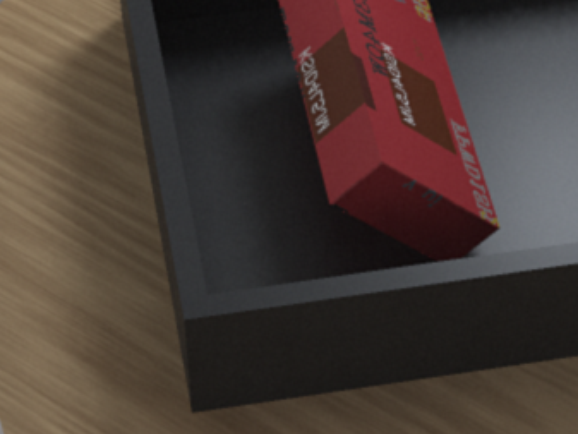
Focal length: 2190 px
1. Could you check which is nearer to the camera, the spot at (208, 105) or the spot at (364, 285)?
The spot at (364, 285).
2. How far is it from the spot at (208, 105) over to the box at (381, 102) in cm?
14.8 centimetres.
3. Camera distance of the box at (381, 102) in cm?
114.0 centimetres.
4. i need the depth for the spot at (93, 206)
I need it in cm.
120.7 centimetres.
5. In this photo, does the spot at (240, 410) lie less than 220 centimetres from the point the shot was taken from?
Yes.
